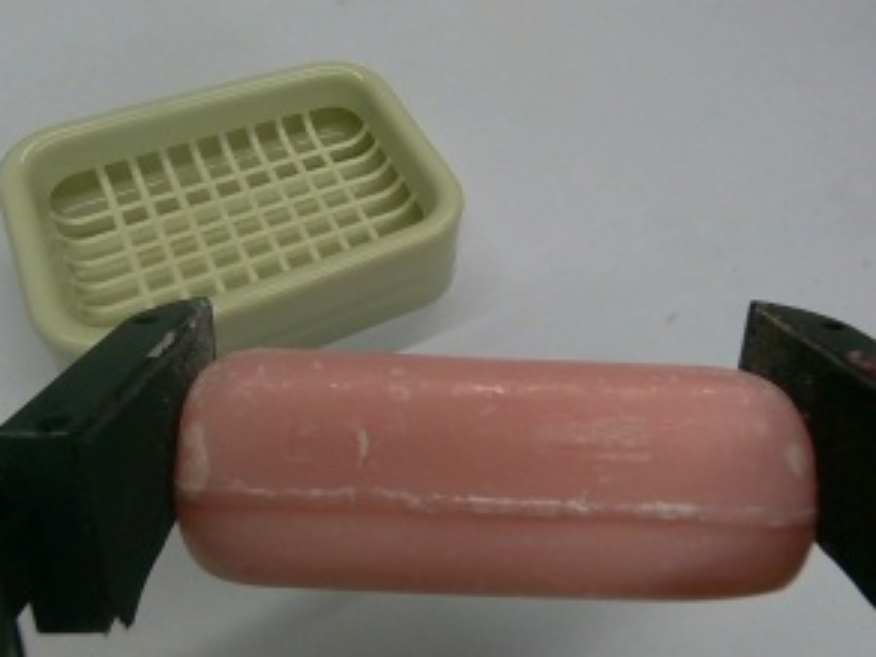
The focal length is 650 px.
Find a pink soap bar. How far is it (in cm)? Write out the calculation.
Pixel: (400, 472)
Endpoints: (178, 463), (813, 490)
Span in the image = √((813 − 178)² + (490 − 463)²) = 636 px
True span ≈ 7.0 cm
Distance = focal length × true span / span in the image = 650 × 7.0 / 636 = 7.2 cm
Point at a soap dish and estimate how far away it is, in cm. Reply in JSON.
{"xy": [259, 196], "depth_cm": 20.8}
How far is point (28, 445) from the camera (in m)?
0.06
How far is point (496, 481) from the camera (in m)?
0.07
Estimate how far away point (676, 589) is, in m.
0.07
